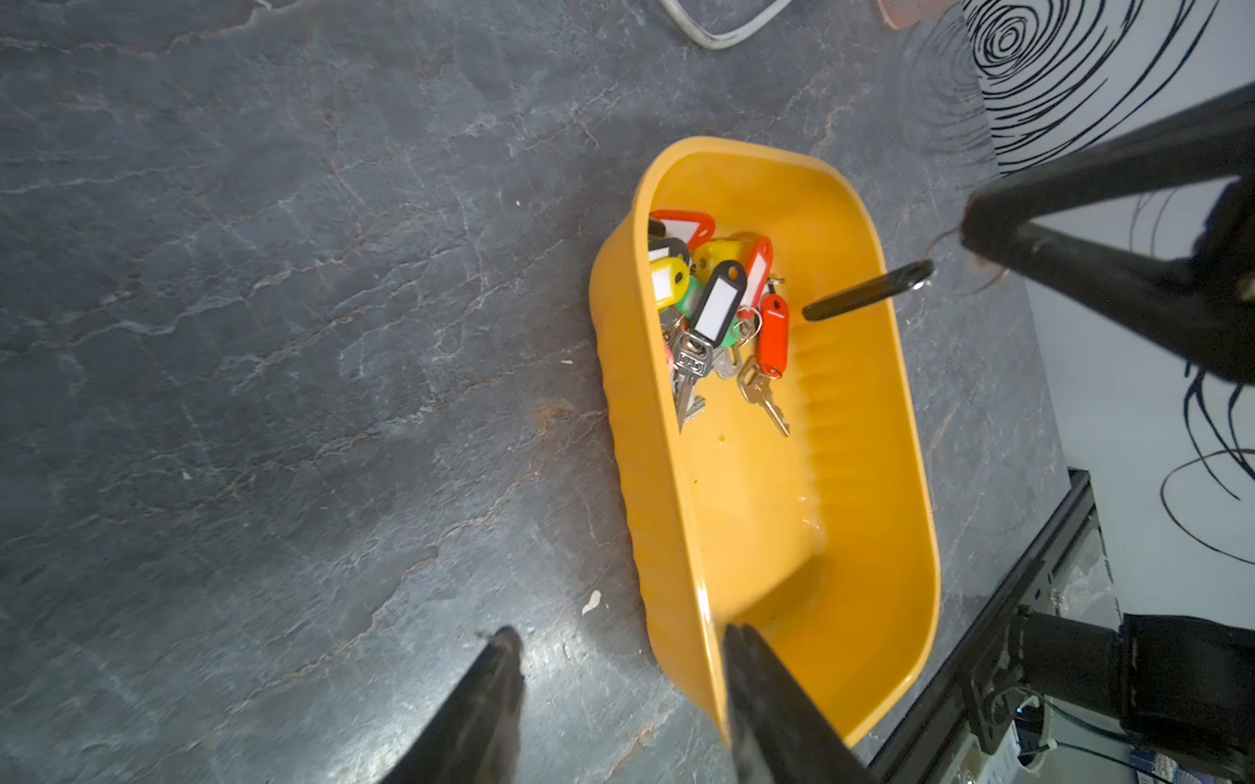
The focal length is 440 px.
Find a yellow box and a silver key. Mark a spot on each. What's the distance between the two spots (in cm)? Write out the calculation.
Yellow box: pixel (782, 532), depth ≈ 26.6 cm
Silver key: pixel (755, 385), depth ≈ 26.3 cm
Difference across the image ≈ 8.5 cm
Depth difference = 26.6 - 26.3 = 0.3 cm
Total distance = √(difference across the image² + depth difference²) = √(8.5² + 0.3²) = 8.5 cm
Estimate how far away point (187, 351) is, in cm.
14.0
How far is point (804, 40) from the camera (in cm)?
33.6
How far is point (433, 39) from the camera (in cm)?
19.1
